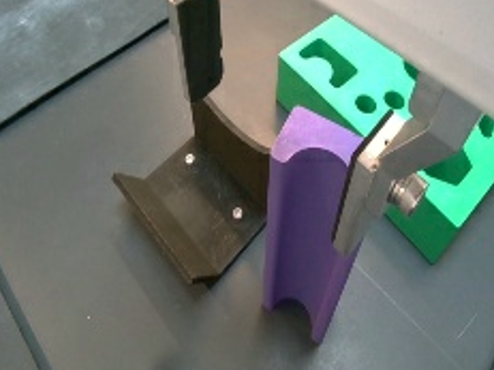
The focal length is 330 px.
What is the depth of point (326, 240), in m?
0.228
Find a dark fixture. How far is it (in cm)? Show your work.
Position in the image: (189, 208)
Edge pixels: (173, 154), (250, 241)
Apparent size = √((250 - 173)² + (241 - 154)²) = 116 px
Real size ≈ 11.7 cm
Depth = focal length · real size / apparent size = 330 · 11.7 / 116 = 33.3 cm
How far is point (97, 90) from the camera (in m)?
0.425
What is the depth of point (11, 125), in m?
0.398
